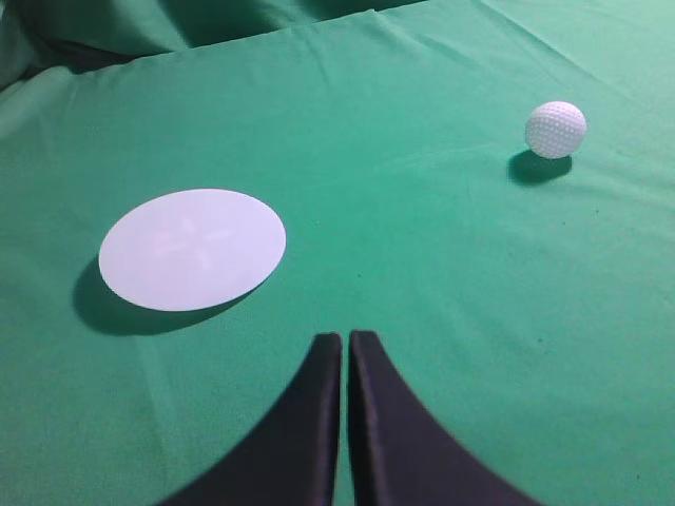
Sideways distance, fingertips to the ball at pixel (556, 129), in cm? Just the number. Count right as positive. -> +14.6
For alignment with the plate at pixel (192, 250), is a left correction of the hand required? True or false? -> true
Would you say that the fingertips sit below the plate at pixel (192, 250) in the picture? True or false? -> true
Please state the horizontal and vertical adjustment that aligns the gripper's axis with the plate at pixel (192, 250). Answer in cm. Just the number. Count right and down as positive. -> (-9.9, +5.9)
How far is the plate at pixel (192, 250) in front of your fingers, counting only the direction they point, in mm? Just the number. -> 212
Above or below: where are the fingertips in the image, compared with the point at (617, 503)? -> above
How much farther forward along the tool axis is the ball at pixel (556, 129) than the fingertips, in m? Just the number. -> 0.261
